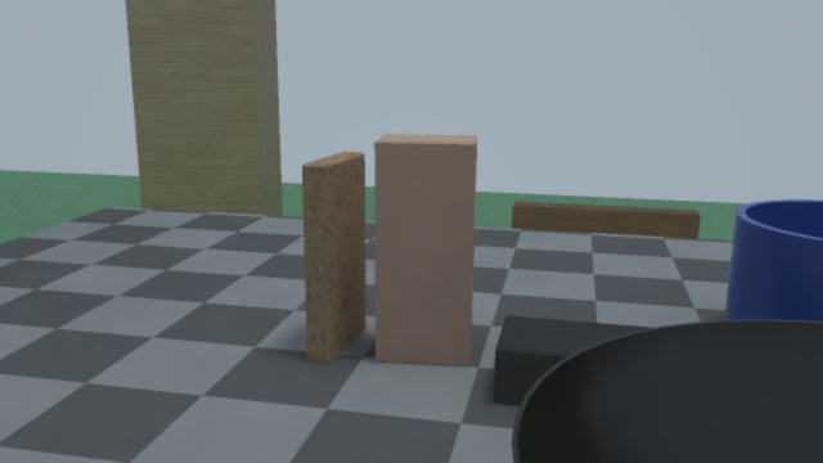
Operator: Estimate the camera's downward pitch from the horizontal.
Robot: 14°
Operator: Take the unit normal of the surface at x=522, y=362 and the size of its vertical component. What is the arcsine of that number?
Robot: 0°
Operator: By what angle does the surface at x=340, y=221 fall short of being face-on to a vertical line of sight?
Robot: 90°
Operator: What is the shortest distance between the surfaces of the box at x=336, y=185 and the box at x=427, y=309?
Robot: 10 mm
